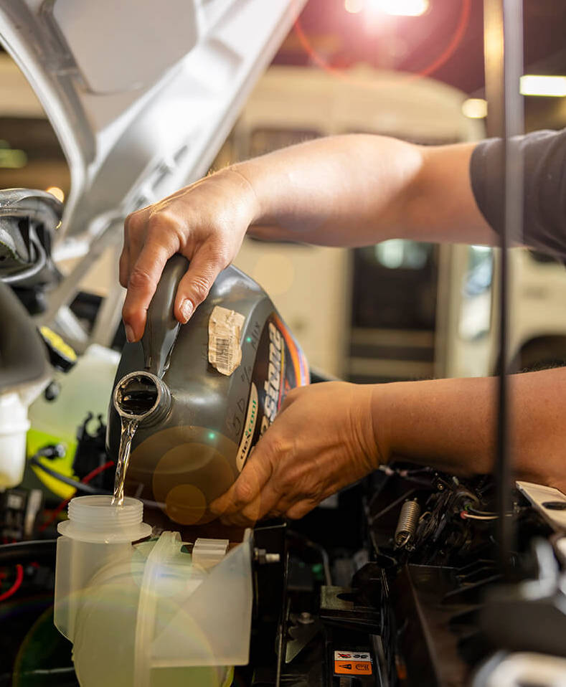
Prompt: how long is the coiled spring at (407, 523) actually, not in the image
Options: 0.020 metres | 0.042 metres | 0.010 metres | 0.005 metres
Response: 0.042 metres

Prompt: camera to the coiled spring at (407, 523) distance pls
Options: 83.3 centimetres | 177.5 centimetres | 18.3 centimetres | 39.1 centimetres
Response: 83.3 centimetres

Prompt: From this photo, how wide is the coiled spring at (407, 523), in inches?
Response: 0.6 inches

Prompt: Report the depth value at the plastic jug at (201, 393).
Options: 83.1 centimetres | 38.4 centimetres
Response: 83.1 centimetres

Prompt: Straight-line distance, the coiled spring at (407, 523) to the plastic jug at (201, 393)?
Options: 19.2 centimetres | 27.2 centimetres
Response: 19.2 centimetres

